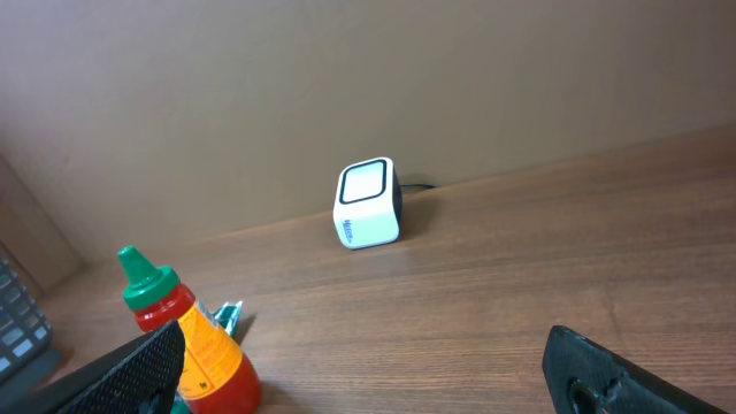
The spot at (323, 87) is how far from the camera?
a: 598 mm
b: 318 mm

a

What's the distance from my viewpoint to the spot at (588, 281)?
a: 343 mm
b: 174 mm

a

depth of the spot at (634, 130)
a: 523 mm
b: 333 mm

a

